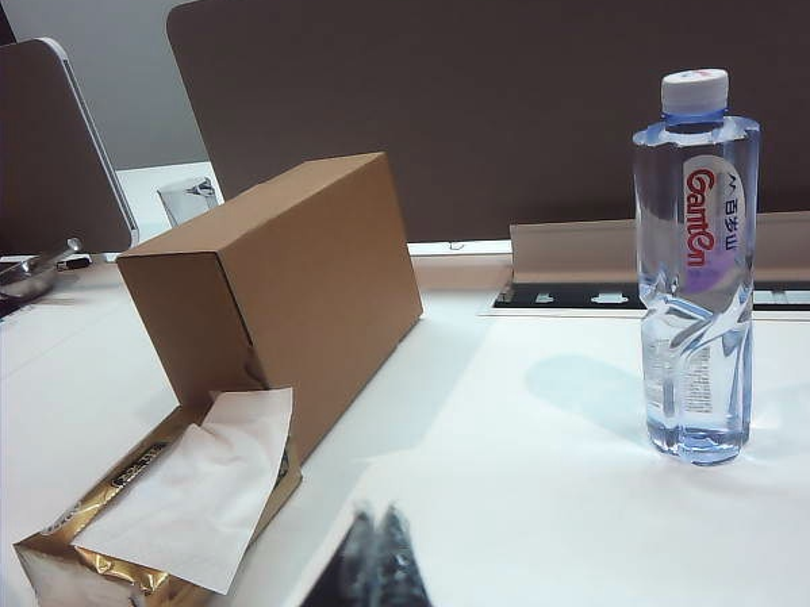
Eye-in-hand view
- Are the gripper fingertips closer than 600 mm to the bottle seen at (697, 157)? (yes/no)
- yes
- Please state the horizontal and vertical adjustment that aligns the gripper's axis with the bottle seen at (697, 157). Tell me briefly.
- It's 131 mm to the right and 26 mm down.
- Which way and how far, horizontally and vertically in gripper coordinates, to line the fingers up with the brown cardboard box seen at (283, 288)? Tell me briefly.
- Shift 106 mm to the left and 147 mm down.
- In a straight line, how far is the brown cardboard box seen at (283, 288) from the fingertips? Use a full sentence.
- Right now, the brown cardboard box seen at (283, 288) is 349 mm from the gripper tips.
